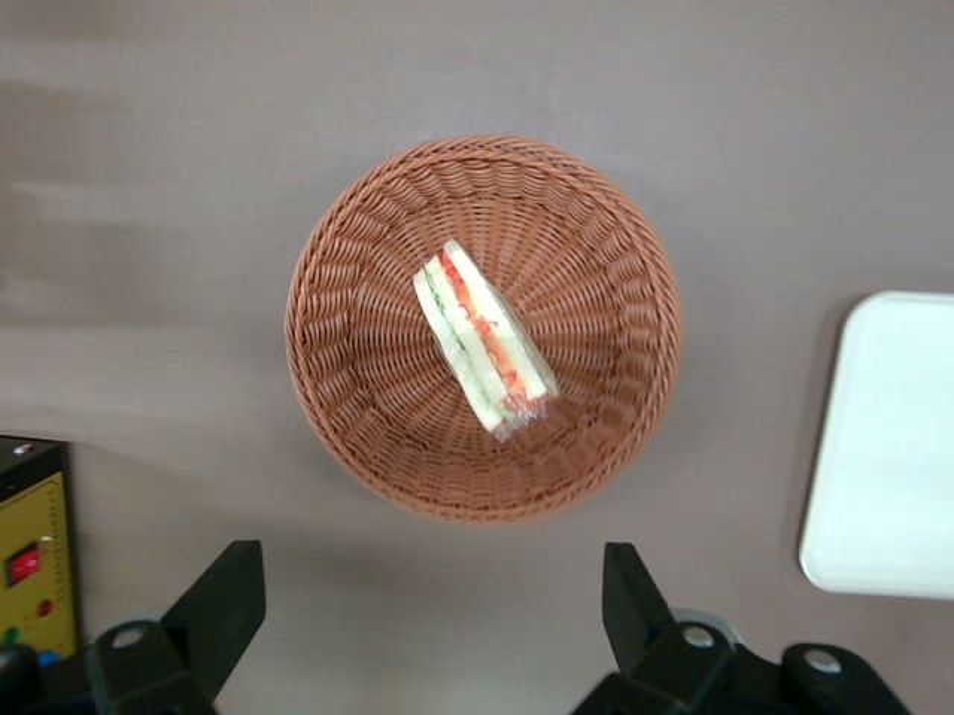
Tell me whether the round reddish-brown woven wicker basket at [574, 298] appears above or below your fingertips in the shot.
above
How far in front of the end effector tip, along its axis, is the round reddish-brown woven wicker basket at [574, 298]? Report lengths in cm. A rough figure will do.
31
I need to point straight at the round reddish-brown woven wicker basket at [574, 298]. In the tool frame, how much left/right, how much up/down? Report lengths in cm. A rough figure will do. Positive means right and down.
9, -5
